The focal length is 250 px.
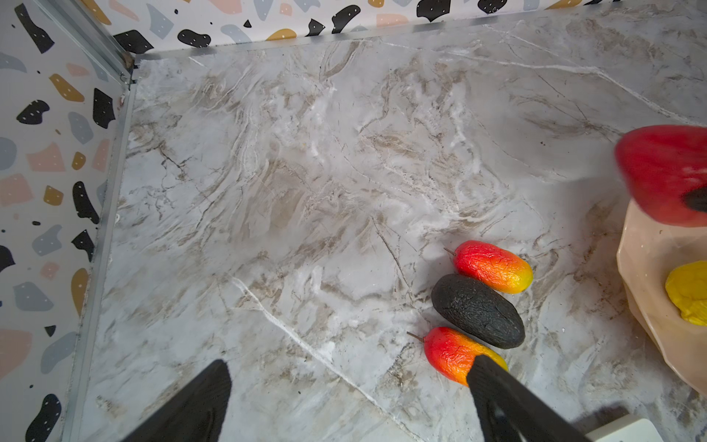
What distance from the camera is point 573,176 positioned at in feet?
1.057

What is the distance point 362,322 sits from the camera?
0.904 feet

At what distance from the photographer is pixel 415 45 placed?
394 millimetres

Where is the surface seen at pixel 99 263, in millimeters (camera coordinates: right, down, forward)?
(-335, 45, 331)

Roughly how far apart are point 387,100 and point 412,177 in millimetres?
122

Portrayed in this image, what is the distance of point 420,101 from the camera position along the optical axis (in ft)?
1.187

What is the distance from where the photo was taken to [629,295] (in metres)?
0.239

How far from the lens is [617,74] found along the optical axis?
1.208ft

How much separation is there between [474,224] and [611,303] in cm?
16.3

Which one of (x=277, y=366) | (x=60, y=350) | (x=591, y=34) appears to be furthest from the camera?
(x=591, y=34)

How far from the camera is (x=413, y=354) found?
265 mm

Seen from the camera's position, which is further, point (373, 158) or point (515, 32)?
point (515, 32)

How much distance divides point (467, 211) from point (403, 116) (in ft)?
0.503

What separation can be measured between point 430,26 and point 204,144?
406 millimetres

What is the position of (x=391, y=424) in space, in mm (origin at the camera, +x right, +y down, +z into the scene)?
(41, 183, 247)

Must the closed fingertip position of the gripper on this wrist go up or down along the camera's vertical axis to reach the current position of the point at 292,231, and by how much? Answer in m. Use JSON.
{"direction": "up", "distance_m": 0.046}

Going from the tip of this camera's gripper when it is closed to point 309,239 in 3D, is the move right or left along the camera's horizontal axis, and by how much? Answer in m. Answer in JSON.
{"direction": "left", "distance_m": 0.049}

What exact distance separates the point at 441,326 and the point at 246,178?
0.294 metres

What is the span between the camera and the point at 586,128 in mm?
343

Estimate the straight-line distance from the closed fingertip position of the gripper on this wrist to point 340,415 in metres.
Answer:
0.201

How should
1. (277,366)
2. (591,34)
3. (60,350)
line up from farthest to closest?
1. (591,34)
2. (60,350)
3. (277,366)

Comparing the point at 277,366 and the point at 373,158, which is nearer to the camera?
the point at 277,366

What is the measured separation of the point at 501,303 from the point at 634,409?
0.173 meters

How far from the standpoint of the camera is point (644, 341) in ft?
0.868

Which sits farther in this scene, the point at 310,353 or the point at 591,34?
the point at 591,34

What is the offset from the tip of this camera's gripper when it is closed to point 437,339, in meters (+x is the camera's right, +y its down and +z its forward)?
(0.084, 0.049, 0.144)

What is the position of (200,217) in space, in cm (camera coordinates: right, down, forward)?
(-19.1, -1.2, 31.6)
